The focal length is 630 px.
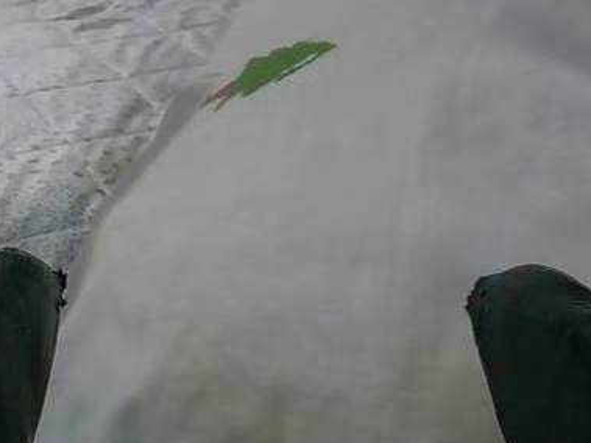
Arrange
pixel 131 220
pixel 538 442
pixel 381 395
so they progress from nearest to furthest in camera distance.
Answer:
1. pixel 538 442
2. pixel 381 395
3. pixel 131 220

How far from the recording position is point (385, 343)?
14.9cm

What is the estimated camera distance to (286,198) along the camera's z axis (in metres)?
0.182

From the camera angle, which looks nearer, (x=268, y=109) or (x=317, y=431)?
(x=317, y=431)

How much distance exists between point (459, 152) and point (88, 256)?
12.6 cm

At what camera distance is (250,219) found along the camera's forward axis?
18.2 centimetres

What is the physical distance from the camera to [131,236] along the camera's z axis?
202 millimetres

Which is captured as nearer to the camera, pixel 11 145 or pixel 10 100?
pixel 11 145

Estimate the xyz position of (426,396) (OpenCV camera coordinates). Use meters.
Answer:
(0.028, 0.039, 0.143)

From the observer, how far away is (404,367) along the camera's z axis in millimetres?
146

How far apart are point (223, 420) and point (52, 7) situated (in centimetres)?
70.6

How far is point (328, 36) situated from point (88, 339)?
142 millimetres

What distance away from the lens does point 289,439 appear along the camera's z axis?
0.504 ft

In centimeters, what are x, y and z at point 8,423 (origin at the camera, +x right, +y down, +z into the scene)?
(-3.5, 2.5, 7.4)

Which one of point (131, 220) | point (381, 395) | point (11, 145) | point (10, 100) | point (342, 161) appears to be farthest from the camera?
point (10, 100)

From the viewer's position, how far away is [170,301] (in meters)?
0.177

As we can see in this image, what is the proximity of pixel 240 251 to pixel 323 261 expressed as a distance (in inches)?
0.99

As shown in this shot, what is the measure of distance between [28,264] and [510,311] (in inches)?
2.75

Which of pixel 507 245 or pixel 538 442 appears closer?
pixel 538 442

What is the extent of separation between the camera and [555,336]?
82 mm

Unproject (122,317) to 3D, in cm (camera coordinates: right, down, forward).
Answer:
(-5.2, 2.8, 18.4)

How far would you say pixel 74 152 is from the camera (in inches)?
17.96

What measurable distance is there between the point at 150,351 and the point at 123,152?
1.043 feet
